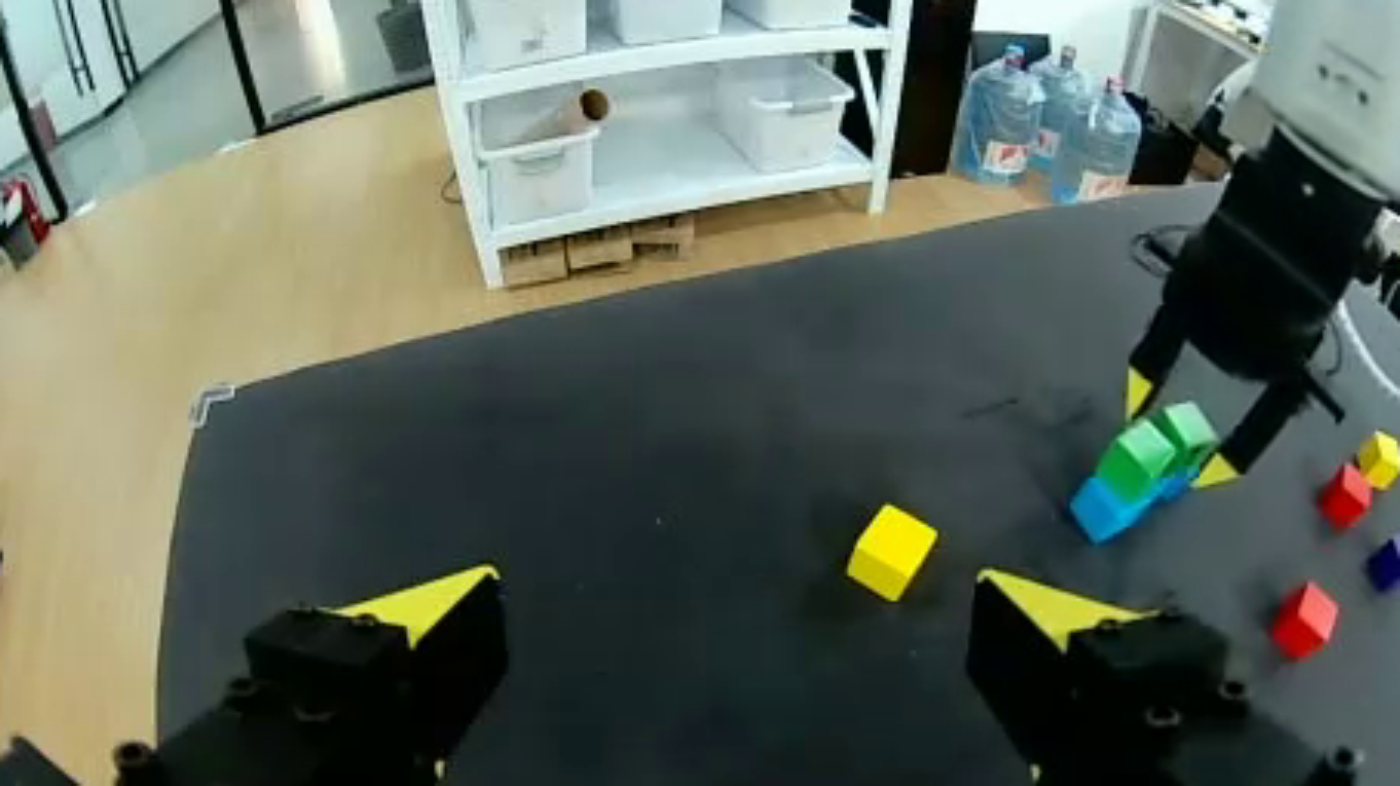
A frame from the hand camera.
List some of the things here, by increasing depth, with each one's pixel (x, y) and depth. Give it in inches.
yellow cube: [895, 544]; 11.3 in
light blue block: [1099, 510]; 12.2 in
white metal shelf: [738, 41]; 54.1 in
white plastic bin: [528, 177]; 56.9 in
white plastic bin: [781, 115]; 62.2 in
white metal shelf: [661, 164]; 66.2 in
large water bottle: [1099, 149]; 68.4 in
large water bottle: [997, 121]; 73.1 in

